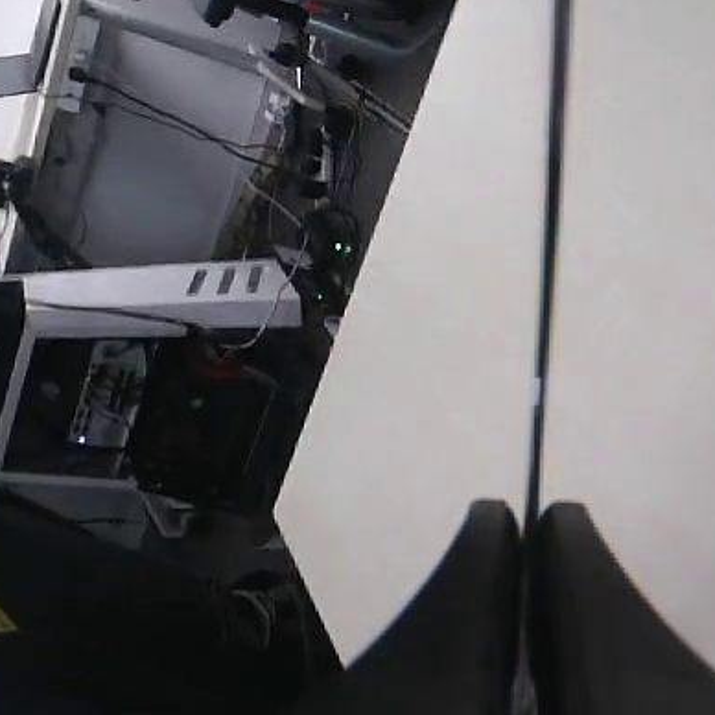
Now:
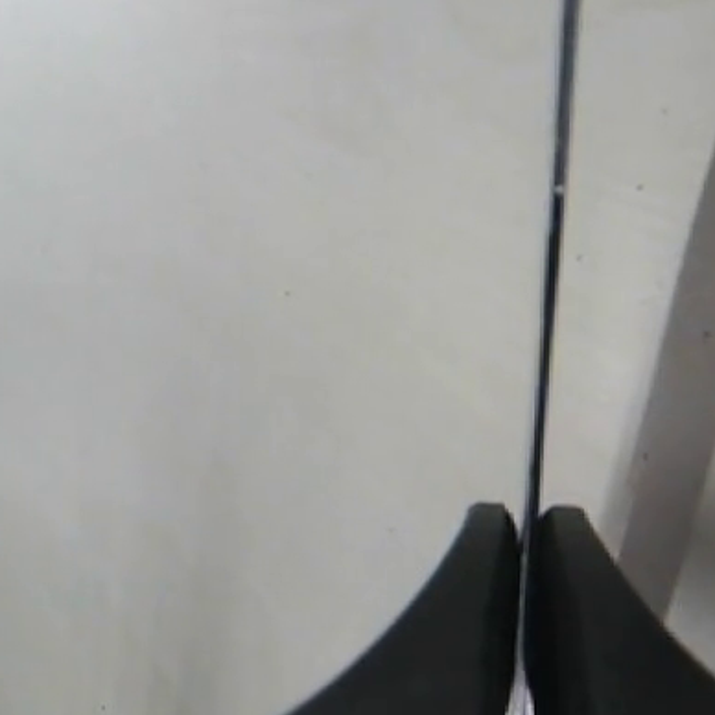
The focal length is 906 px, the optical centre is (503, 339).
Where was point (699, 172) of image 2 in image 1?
out of view
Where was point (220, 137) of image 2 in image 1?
out of view
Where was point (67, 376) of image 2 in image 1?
[596, 408]
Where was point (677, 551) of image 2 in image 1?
out of view
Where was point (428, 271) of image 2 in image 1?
out of view
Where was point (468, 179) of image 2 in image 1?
out of view
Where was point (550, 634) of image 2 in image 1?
on the gripper
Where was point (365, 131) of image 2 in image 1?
out of view
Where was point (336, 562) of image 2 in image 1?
out of view
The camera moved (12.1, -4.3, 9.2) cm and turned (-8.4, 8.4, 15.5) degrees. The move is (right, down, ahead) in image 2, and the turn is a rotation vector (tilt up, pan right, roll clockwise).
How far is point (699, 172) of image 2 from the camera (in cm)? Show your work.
Same point in image 1: out of view, so can't triangulate
Depth ≈ 11.2 cm
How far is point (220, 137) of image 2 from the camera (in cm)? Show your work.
Same point in image 1: out of view, so can't triangulate
Depth ≈ 20.1 cm
